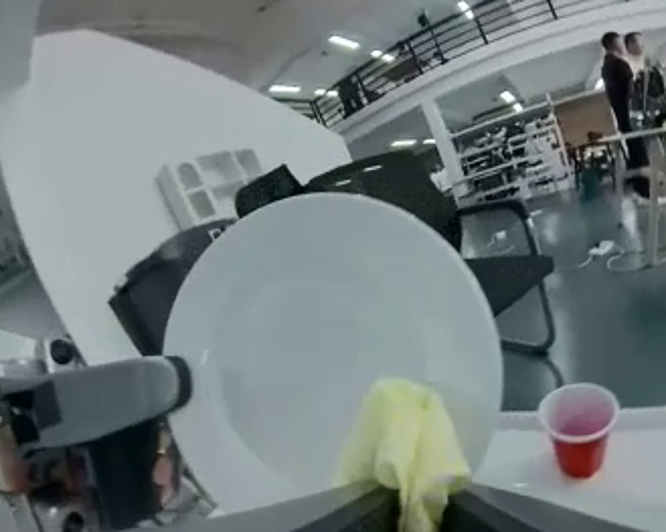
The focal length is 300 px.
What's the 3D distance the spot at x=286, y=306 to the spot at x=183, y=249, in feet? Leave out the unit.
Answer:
4.8
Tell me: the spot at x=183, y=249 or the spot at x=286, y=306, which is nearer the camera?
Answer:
spot at x=286, y=306
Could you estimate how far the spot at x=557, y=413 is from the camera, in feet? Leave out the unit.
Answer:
0.7
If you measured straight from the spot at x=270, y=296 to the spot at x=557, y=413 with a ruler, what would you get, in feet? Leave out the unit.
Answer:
0.9
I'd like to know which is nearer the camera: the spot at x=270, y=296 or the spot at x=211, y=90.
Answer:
spot at x=270, y=296
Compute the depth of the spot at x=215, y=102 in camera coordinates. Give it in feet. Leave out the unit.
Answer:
10.2
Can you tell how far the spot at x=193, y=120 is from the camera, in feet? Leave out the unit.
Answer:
9.4
